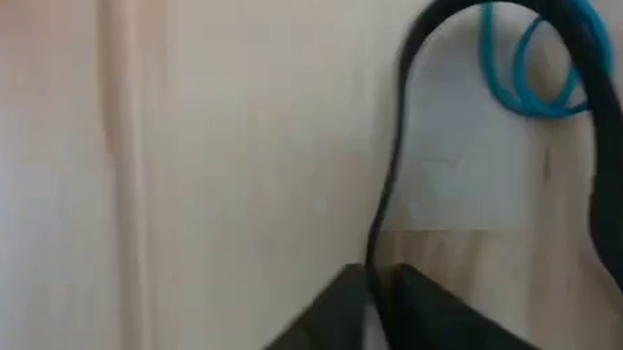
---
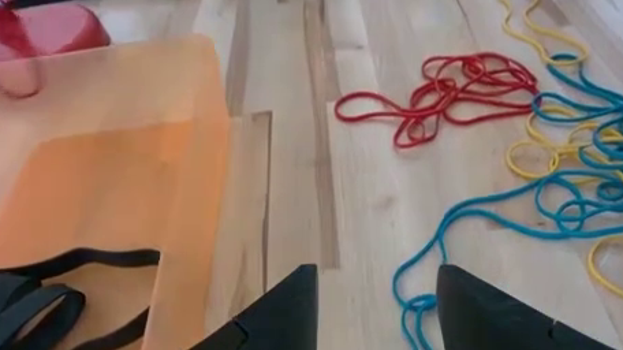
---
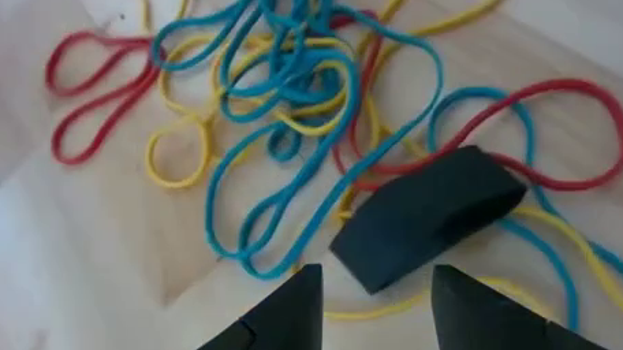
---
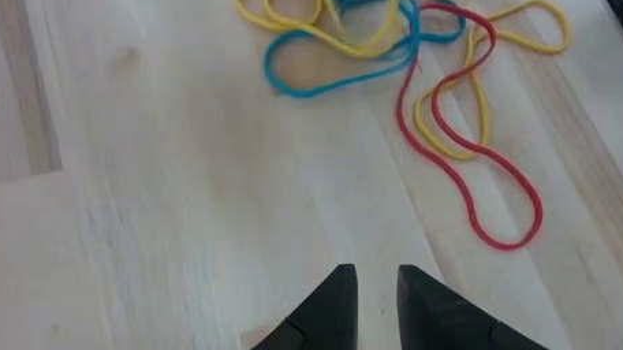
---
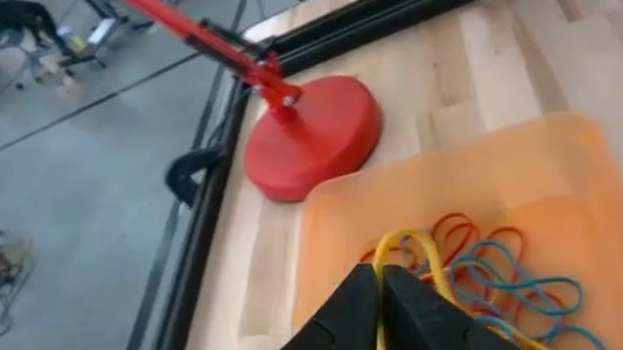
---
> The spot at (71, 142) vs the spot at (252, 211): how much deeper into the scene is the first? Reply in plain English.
284.8 cm more distance.
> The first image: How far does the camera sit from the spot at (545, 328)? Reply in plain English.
9.8 cm from the camera.
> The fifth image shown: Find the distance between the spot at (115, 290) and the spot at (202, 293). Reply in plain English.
~178.4 cm
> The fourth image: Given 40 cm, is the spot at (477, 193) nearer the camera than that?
Yes
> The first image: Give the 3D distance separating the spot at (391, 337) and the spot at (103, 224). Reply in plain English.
They're about 7.0 cm apart.
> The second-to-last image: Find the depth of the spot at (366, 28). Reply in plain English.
About 22.8 cm from the camera.
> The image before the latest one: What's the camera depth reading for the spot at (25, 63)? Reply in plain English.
The spot at (25, 63) sits about 18.6 cm away.
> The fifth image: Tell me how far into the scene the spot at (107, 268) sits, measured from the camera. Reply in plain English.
Its depth is about 209.9 cm.
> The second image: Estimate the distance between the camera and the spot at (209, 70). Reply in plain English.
Depth: 31.4 cm.
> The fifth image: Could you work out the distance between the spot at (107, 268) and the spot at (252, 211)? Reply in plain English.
Best guess: 192.8 cm.
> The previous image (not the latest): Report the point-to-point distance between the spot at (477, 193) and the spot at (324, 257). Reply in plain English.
roughly 8.1 cm
